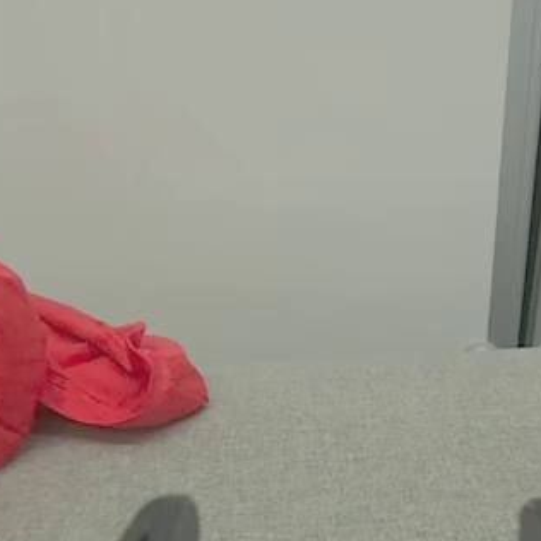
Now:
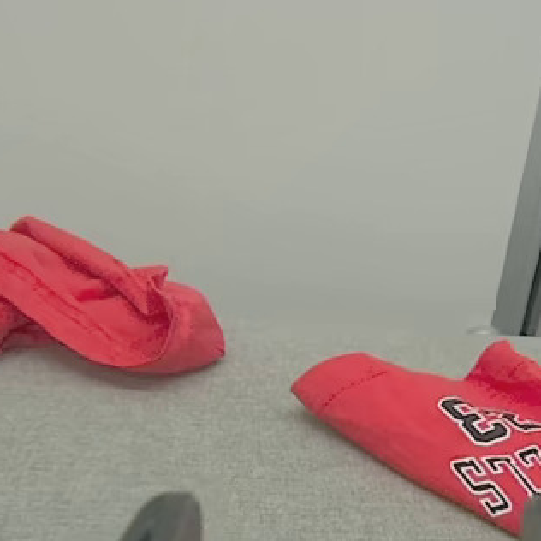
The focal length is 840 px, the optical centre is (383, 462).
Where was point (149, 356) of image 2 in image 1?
[134, 412]
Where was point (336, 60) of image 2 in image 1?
[302, 107]
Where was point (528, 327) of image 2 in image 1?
[523, 340]
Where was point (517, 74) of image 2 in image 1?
[479, 97]
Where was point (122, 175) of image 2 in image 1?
[112, 241]
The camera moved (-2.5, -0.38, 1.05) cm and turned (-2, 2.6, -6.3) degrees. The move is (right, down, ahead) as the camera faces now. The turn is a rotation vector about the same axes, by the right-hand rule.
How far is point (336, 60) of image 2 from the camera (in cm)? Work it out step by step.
Same point in image 1: (302, 107)
Lens distortion: small
Corrected for the turn = (302, 107) rotated by (2, -2.6, 6.3) degrees = (304, 61)
Disparity in x = 304 - 336 = -32 px
Pixels from centre = 304 - 383 = -79 px
Depth = (focal length × move right - pixels from centre × move ahead) / disparity = (840 × (-2.5) - (-79) × 1.05) / (-32) = (-2100 - (-82.95)) / (-32) = -2017.05 / (-32) = 63.0 cm
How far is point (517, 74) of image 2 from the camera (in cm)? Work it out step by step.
Same point in image 1: (479, 97)
Lens distortion: small
Corrected for the turn = (479, 97) rotated by (2, -2.6, 6.3) degrees = (483, 75)
Disparity in x = 483 - 517 = -34 px
Pixels from centre = 483 - 383 = 100 px
Depth = (focal length × move right - pixels from centre × move ahead) / disparity = (840 × (-2.5) - 100 × 1.05) / (-34) = (-2100 - 105) / (-34) = -2205 / (-34) = 64.9 cm
